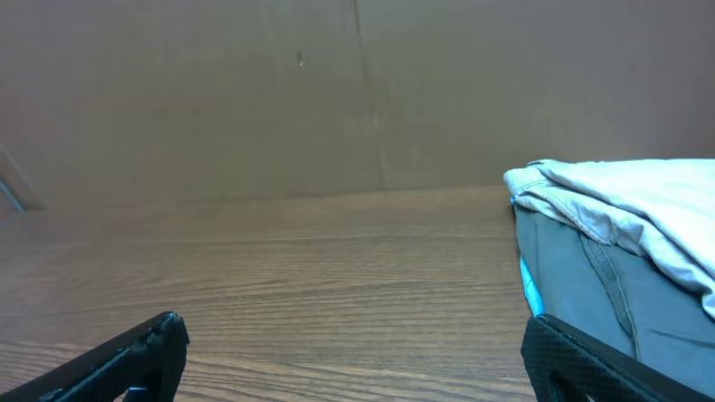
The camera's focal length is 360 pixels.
Operator: The grey garment near [607, 290] left of the gripper?
1. No 2. Yes
Robot: 1.
Operator: gripper pushed 10 centimetres where it points... still short of the grey garment near [607, 290]?
1. Yes 2. No
Robot: 1.
